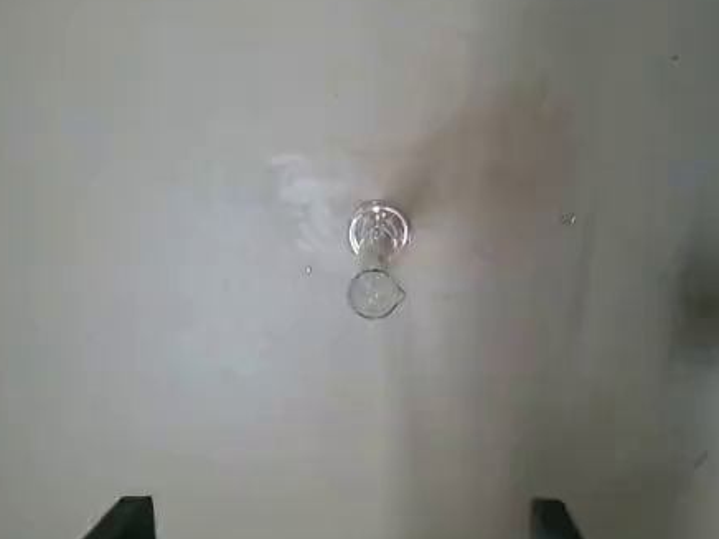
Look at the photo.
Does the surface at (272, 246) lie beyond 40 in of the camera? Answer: no
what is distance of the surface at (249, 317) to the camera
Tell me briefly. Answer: Looks like 24.6 in.
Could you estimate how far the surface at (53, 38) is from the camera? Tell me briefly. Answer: About 22.8 in.
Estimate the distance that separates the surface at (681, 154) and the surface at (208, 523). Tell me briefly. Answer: Roughly 23.6 in in a straight line.
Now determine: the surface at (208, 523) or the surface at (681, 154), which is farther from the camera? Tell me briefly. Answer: Farther: the surface at (208, 523)
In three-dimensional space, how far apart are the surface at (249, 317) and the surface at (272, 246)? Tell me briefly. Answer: About 2.9 in, straight-line.
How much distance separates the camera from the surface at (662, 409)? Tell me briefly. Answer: Maybe 24.8 in.
